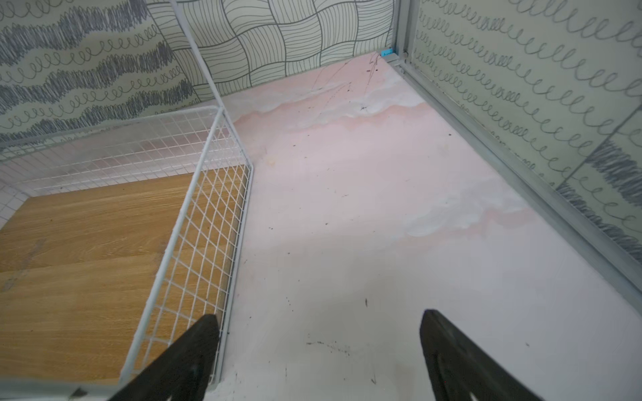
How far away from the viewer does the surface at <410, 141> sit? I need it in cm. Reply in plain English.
That's 26.6 cm.
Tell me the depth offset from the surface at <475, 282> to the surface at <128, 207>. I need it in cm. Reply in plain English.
The surface at <128, 207> is farther by 7.9 cm.
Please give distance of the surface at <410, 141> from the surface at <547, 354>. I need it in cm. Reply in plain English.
Close to 20.1 cm.
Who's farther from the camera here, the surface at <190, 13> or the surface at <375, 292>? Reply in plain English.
The surface at <190, 13> is the farther one.
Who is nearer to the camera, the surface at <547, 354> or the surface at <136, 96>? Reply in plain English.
The surface at <547, 354>.
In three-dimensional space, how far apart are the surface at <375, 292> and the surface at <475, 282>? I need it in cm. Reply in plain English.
Straight line: 7.6 cm.
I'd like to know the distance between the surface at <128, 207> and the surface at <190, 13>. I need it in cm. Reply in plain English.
That's roughly 27.9 cm.
